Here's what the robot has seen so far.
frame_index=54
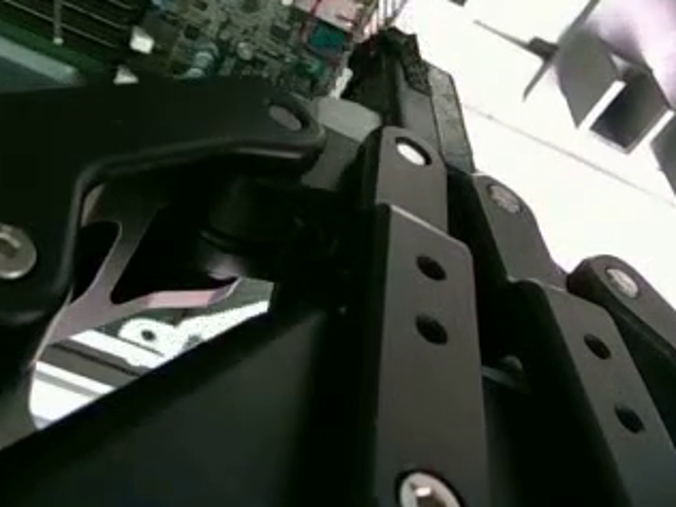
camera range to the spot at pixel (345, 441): 7.4 centimetres
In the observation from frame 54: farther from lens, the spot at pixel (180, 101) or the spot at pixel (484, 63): the spot at pixel (484, 63)
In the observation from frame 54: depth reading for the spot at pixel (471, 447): 7.6 centimetres
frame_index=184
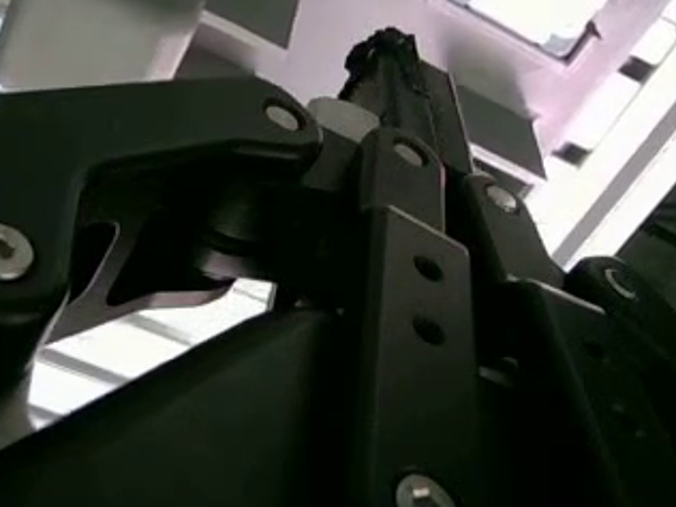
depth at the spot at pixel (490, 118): 28.5 centimetres
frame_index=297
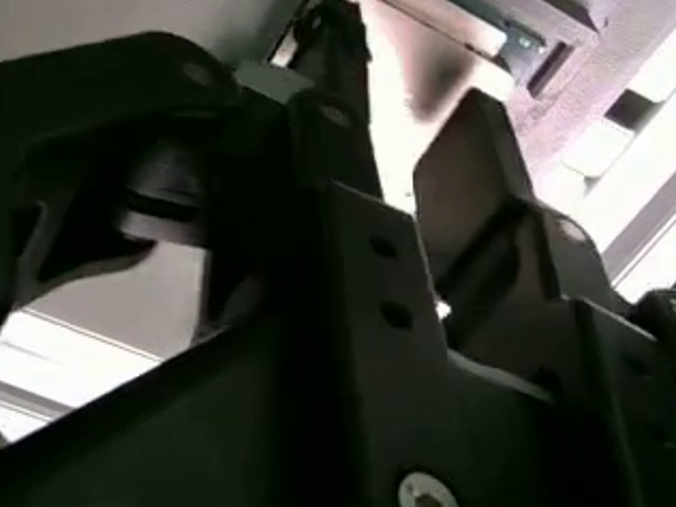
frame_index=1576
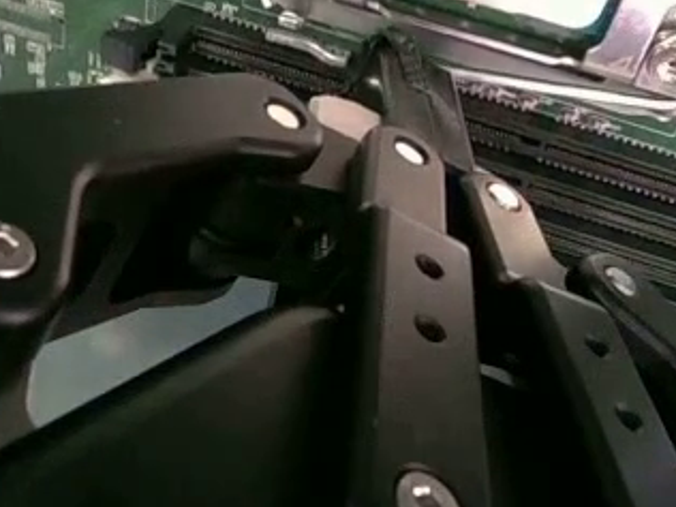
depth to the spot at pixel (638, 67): 14.3 centimetres
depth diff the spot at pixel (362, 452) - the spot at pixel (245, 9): -9.2 centimetres
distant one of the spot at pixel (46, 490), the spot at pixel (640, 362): the spot at pixel (640, 362)
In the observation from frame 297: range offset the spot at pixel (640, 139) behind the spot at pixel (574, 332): 9.0 centimetres
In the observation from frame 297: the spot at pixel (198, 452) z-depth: 7.2 centimetres
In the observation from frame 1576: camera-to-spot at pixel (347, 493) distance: 6.7 centimetres
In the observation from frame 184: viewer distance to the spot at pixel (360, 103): 15.4 centimetres
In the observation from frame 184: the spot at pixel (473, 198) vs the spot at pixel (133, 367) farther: the spot at pixel (133, 367)
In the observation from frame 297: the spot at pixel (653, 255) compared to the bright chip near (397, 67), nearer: the bright chip near (397, 67)
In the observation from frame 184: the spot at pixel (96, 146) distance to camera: 9.3 centimetres
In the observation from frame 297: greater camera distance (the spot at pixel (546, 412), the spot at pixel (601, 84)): the spot at pixel (601, 84)
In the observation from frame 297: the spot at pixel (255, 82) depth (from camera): 11.9 centimetres
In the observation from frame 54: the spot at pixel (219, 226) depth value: 11.1 centimetres
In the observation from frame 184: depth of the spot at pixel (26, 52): 13.9 centimetres
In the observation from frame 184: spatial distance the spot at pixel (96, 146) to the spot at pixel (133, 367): 31.7 centimetres
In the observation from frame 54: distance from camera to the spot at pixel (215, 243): 11.1 centimetres
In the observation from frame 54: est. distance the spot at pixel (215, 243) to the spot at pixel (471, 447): 4.9 centimetres
